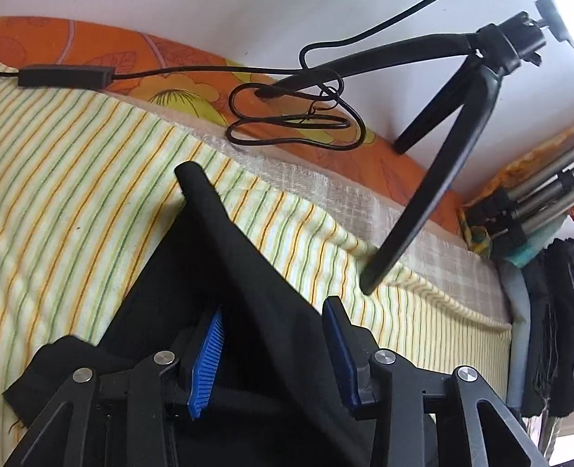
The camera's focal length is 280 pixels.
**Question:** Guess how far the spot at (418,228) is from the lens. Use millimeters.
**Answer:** 150 millimeters.

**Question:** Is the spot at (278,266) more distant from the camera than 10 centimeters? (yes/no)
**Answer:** Yes.

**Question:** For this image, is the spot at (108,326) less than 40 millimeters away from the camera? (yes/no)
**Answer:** No.

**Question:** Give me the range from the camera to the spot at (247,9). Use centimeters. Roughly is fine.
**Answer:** 16 centimeters.

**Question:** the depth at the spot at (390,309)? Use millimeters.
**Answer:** 174 millimeters.

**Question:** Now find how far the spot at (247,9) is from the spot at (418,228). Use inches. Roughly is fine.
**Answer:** 7 inches.

